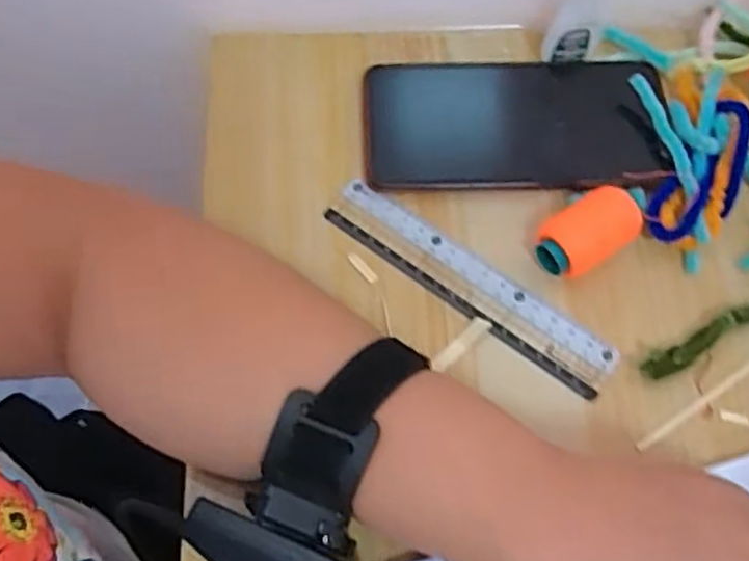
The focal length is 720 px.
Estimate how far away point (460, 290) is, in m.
0.353
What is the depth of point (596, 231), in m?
0.342
